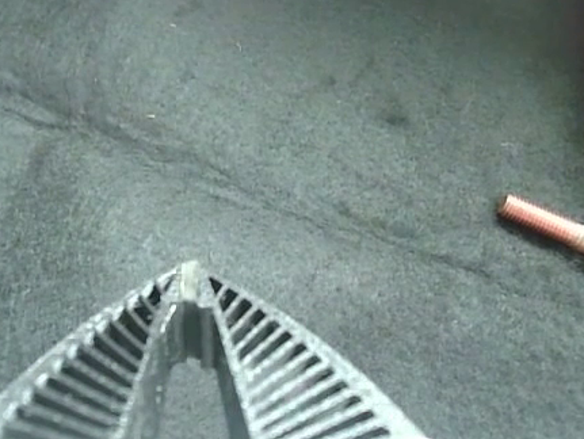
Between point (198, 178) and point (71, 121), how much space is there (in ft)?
0.149

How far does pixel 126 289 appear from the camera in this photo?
0.177 m

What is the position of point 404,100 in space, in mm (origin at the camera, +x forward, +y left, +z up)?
(241, -44, 46)

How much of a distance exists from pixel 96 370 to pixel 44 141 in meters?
0.116

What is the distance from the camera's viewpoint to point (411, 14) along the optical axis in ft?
0.870

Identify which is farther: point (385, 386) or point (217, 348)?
point (385, 386)

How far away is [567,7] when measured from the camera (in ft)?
0.974

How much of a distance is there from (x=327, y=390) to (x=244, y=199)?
0.375 feet

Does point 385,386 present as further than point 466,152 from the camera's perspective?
No

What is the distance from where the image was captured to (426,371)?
194 mm

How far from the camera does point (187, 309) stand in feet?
0.392

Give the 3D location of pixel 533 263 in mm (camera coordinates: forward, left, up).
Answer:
(224, -84, -15)

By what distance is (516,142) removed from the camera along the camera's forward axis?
0.248m

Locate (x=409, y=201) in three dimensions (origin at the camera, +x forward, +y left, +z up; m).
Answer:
(0.221, -0.042, 0.007)

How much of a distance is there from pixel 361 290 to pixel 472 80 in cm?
11.1

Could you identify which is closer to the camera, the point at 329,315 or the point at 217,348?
the point at 217,348

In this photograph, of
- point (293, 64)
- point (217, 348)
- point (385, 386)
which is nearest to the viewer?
point (217, 348)

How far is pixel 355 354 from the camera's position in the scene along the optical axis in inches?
7.47

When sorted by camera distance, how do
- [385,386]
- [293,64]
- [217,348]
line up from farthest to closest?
[293,64] > [385,386] > [217,348]

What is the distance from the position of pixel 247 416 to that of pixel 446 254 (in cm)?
13.9

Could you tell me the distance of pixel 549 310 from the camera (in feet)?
0.712

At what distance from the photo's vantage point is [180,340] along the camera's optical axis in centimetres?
11.9

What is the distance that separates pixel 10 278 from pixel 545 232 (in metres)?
0.179
